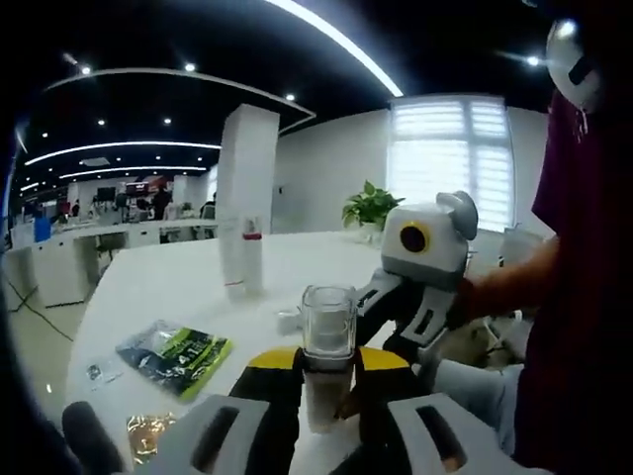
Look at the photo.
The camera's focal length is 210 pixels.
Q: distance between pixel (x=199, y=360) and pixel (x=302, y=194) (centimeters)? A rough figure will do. 345
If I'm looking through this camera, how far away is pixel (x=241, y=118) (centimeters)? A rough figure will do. 239
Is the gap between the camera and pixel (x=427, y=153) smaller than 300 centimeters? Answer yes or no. yes
